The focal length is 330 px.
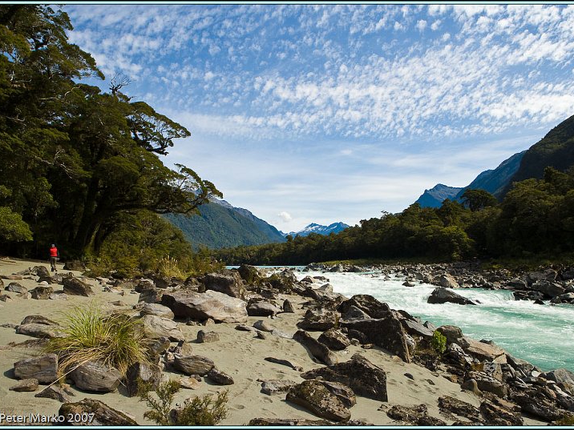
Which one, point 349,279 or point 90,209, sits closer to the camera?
point 90,209

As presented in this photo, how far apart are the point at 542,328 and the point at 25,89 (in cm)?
2551

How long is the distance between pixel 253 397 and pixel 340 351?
3402mm

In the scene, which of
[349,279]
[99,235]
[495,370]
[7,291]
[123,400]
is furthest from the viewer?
[349,279]

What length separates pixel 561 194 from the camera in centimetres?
5264

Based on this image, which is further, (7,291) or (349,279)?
(349,279)

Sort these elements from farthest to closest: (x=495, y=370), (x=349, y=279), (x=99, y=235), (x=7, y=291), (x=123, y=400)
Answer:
(x=349, y=279)
(x=99, y=235)
(x=7, y=291)
(x=495, y=370)
(x=123, y=400)

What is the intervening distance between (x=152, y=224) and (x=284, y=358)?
42.3 metres

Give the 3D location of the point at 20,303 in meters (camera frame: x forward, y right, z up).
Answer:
(8.10, -6.27, -2.10)

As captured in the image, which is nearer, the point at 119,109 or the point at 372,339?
the point at 372,339

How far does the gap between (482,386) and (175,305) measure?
6926 mm

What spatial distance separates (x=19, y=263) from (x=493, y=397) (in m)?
22.4

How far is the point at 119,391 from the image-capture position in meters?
4.20

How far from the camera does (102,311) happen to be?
7898 millimetres

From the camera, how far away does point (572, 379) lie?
24.5ft

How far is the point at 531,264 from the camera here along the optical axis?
133ft

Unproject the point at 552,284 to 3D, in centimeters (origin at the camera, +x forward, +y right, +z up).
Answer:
(2354, 1918, -504)

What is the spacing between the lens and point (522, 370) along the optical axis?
26.5ft

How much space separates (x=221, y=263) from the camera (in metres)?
22.9

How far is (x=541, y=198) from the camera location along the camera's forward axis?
49.2m

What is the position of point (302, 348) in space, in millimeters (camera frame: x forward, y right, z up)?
(7160, 342, -2870)

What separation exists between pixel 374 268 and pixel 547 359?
50.2 m

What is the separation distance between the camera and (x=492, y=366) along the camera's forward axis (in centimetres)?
772
